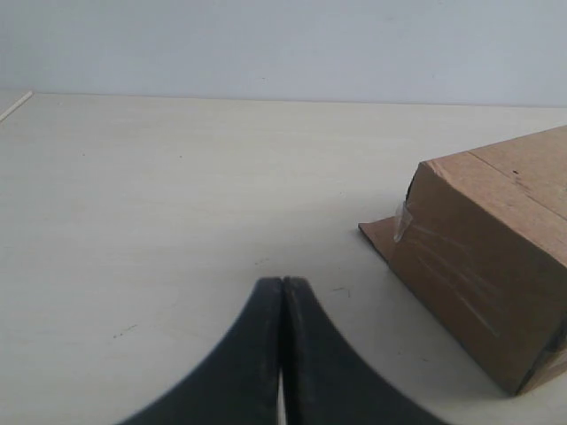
Could you estimate how far the box @ (x=483, y=249) is from the camera in centimetres? Answer in JSON.
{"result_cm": 27.7}
Distance from camera: which is greater, the spot at pixel (x=559, y=243) or the spot at pixel (x=58, y=282)? Answer in JSON.
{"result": "spot at pixel (x=58, y=282)"}
So how far away from us is the spot at pixel (x=485, y=258) in this picture in centimetres? Answer in JSON.
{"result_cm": 27.7}
